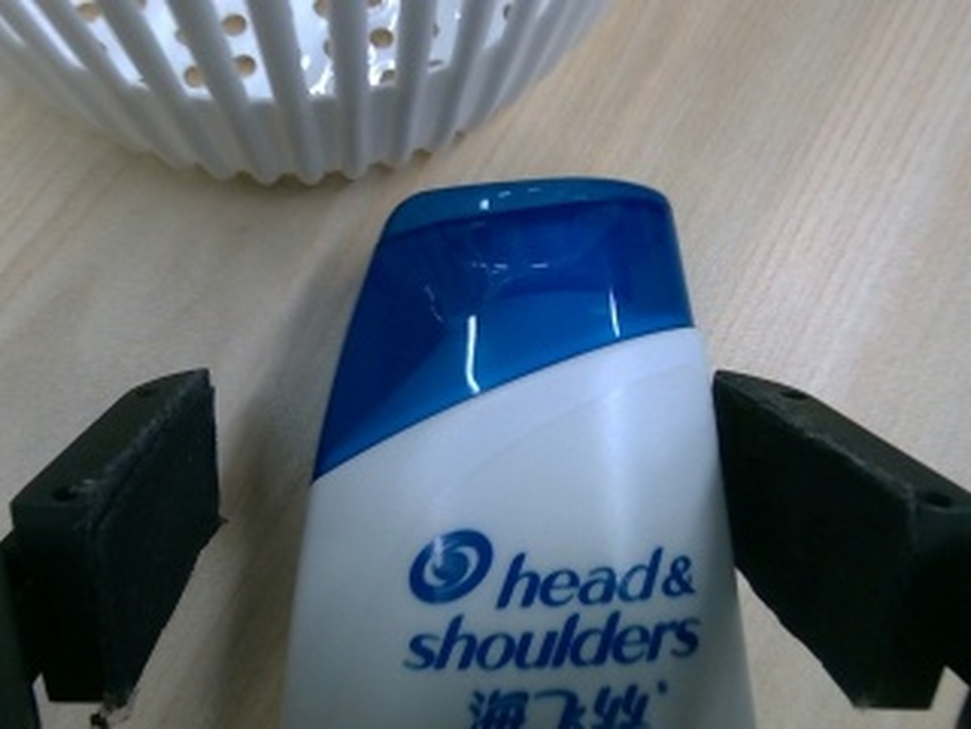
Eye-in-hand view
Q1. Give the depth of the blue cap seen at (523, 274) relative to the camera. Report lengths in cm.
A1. I'd say 8.1 cm.

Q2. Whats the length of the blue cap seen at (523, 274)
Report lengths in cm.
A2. About 4.7 cm.

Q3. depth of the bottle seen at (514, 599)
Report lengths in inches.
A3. Close to 2.9 in.

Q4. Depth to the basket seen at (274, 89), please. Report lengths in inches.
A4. I'd say 3.2 in.

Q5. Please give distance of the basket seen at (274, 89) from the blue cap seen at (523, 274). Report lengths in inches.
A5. Looks like 1.5 in.

